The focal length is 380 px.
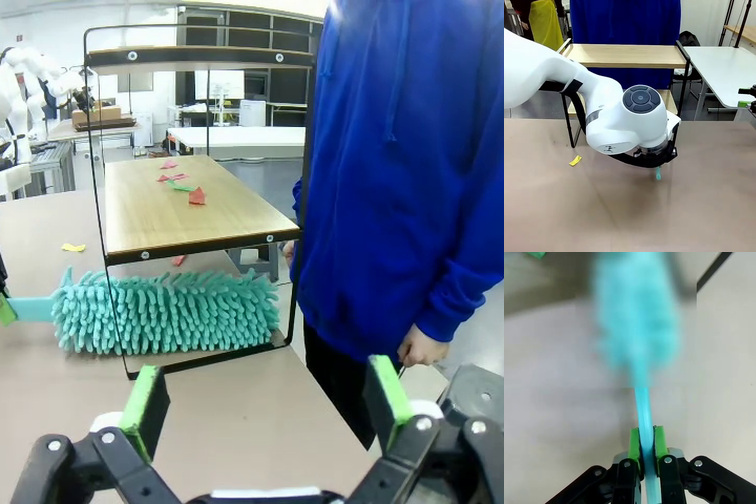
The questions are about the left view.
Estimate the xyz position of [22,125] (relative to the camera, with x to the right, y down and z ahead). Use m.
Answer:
(-1.450, -0.810, 1.998)

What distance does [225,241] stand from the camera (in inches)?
14.83

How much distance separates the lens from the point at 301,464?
31.8 centimetres

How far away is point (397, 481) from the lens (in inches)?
2.75

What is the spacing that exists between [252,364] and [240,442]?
116mm

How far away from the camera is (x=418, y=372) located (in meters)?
1.53

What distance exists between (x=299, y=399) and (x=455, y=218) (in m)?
0.27

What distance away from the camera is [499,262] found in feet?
1.19

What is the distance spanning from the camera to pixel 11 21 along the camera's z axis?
4.32 meters

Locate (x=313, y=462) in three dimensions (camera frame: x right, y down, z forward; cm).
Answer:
(5.9, 20.0, 31.9)

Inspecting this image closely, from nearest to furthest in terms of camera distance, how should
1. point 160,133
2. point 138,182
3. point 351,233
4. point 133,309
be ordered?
1. point 133,309
2. point 351,233
3. point 138,182
4. point 160,133

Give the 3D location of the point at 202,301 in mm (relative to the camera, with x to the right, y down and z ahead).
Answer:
(-61, 60, 457)

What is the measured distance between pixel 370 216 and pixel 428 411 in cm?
37.8

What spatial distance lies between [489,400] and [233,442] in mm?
946

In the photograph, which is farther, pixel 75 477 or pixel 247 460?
pixel 247 460

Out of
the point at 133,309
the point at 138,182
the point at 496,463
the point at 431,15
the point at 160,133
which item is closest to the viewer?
the point at 496,463

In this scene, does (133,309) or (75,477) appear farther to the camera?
(133,309)

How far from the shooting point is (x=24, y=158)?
200.4 cm

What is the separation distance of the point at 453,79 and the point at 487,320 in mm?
2131

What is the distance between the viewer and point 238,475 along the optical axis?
0.31 metres

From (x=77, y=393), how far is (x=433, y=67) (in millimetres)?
525

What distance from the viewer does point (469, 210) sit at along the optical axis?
376 millimetres

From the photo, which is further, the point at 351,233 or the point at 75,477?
the point at 351,233
